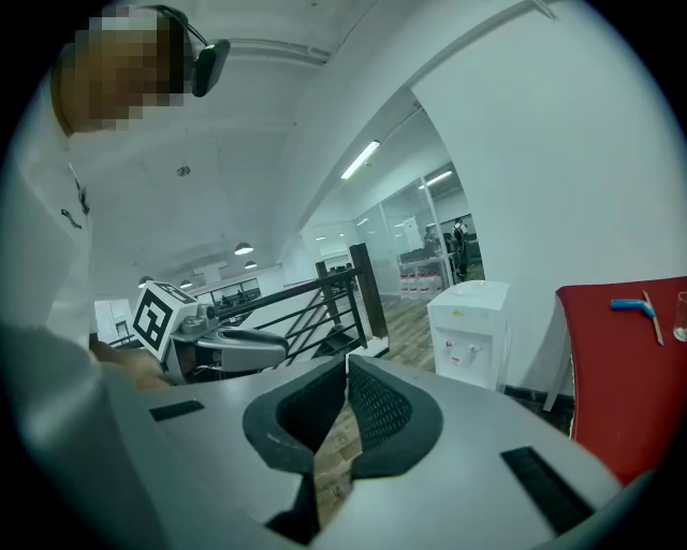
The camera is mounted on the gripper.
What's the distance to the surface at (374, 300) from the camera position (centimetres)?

About 184.7 cm.

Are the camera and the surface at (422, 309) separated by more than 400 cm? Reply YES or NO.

NO.

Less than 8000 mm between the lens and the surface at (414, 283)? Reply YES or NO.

YES.

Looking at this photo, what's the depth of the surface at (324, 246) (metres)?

About 4.456 m.

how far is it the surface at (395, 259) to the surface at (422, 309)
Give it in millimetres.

About 1578 mm.

